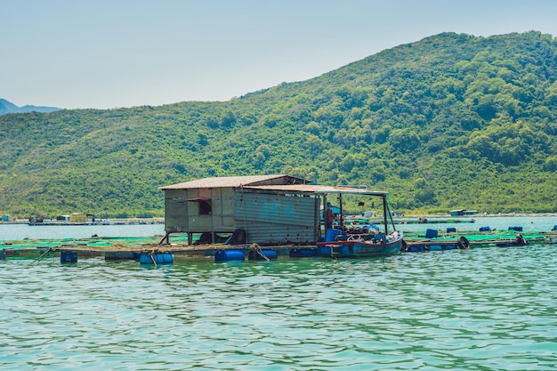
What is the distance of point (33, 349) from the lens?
19.6m

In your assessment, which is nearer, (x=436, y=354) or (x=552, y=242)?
(x=436, y=354)

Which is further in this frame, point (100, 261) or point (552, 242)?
point (552, 242)

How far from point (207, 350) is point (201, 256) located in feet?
87.0

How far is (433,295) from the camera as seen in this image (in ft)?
91.1

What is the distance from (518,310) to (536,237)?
1512 inches

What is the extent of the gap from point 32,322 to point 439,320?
12.4m

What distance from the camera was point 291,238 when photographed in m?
47.4

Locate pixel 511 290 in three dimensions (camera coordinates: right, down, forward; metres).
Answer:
(8.98, 4.05, 29.17)

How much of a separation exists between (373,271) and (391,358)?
1886 centimetres

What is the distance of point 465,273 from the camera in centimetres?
3597

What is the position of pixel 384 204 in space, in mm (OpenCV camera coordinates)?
(6836, 1201, 48594)

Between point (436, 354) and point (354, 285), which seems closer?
point (436, 354)

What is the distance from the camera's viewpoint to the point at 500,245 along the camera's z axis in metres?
55.6

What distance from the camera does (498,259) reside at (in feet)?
146

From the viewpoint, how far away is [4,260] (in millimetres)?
47562

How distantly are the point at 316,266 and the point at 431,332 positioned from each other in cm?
1932

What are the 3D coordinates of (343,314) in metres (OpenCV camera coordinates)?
(2.06, 4.07, 23.84)

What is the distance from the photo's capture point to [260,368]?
17297 mm

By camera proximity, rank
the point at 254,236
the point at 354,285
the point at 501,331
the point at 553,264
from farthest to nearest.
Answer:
the point at 254,236
the point at 553,264
the point at 354,285
the point at 501,331

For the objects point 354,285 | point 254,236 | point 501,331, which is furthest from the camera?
point 254,236

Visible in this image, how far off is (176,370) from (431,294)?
13.7 metres

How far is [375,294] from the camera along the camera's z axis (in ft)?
92.6
